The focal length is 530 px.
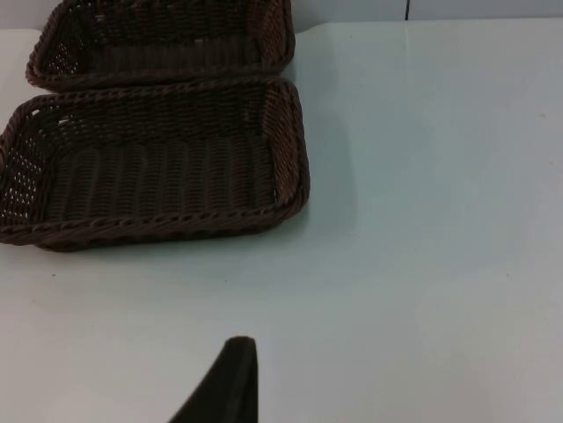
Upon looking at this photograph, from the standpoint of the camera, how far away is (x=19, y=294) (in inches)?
19.06

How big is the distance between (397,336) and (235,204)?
196 millimetres

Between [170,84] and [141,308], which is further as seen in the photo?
[170,84]

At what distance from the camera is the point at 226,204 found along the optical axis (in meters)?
0.518

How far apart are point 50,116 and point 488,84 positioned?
1.601ft

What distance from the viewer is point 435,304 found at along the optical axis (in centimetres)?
44.5

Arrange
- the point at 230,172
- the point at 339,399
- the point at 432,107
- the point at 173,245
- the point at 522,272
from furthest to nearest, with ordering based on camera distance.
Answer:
the point at 432,107 → the point at 230,172 → the point at 173,245 → the point at 522,272 → the point at 339,399

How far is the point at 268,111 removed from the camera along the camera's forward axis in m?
0.563

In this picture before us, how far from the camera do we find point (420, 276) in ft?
1.523

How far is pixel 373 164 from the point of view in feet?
1.827

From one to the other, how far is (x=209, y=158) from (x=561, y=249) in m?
0.344

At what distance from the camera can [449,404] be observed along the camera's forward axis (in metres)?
0.392

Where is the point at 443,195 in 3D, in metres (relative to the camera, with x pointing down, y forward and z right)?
(-0.031, 0.522, 0.159)

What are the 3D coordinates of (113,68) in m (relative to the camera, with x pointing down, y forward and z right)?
(-0.199, 0.679, -0.210)

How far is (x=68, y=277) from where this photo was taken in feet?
1.616

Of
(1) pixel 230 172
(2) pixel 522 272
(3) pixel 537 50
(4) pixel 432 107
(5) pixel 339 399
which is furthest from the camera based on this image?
(3) pixel 537 50

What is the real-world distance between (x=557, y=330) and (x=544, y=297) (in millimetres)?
30

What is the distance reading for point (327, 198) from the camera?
53.1 centimetres

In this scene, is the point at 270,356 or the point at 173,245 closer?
the point at 270,356

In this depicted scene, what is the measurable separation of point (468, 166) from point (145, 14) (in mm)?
444

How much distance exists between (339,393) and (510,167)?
29.4cm

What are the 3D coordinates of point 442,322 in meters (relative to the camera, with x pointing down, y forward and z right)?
(0.077, 0.434, 0.131)

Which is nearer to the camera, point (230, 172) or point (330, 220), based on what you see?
point (330, 220)
